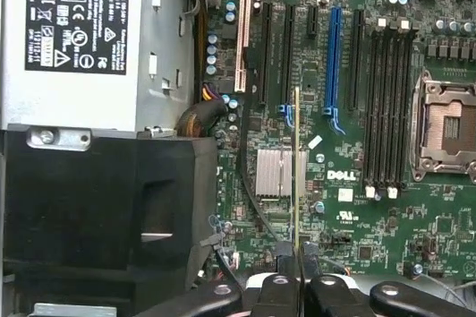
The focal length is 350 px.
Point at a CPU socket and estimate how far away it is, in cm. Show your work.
Location: (452, 115)
Endpoints: (449, 172), (453, 83)
Size in the image = √((453 − 449)² + (172 − 83)²) = 89 px
Actual size ≈ 8.3 cm
Distance from the camera = focal length × actual size / size in the image = 350 × 8.3 / 89 = 32.6 cm
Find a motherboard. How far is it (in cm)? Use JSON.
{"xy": [395, 55], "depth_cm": 32.3}
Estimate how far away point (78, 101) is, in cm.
17.6
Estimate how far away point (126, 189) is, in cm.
17.7
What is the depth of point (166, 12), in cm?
22.4
